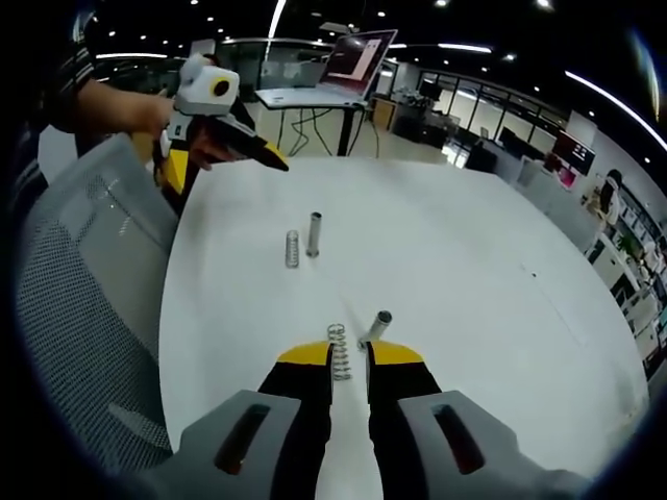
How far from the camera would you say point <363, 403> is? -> About 14.9 centimetres
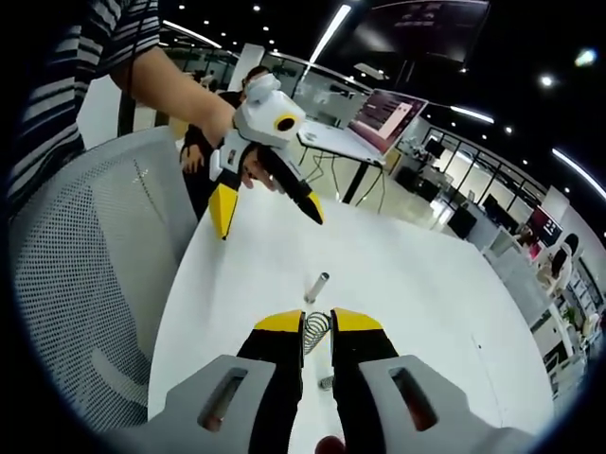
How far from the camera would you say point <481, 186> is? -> About 365.5 centimetres
